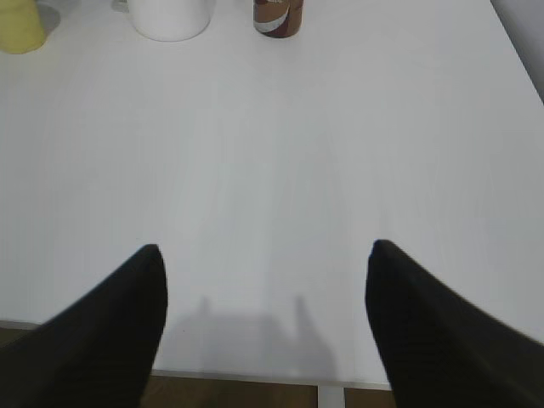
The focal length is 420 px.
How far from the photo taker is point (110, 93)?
40.3cm

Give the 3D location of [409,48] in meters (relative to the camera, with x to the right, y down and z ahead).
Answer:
(0.147, -0.152, 0.456)

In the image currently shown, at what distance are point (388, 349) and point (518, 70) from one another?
1.438 feet

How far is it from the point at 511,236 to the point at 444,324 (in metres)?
0.294

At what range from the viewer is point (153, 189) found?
1.120ft

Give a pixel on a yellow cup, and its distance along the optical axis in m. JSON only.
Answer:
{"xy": [19, 25], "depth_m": 0.409}

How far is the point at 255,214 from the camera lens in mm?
330

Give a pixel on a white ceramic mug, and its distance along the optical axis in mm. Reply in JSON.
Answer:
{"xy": [170, 19], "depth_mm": 434}

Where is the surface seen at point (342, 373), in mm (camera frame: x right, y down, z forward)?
(44, 117, 266)

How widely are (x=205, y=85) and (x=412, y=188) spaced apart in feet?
0.722

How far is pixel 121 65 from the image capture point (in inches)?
16.79

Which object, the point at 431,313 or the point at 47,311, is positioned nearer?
the point at 431,313

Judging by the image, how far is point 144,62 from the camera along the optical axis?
431 mm

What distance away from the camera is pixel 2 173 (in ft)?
1.136

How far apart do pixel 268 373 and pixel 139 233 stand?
0.456 ft

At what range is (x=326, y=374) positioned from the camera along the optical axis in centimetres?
26.6

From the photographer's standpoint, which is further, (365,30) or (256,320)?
(365,30)

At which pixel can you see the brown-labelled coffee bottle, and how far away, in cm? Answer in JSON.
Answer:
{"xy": [277, 16], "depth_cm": 44.6}

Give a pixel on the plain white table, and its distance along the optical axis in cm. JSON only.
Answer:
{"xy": [280, 161], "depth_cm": 36.2}

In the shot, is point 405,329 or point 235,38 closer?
point 405,329

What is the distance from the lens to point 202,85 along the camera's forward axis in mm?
414
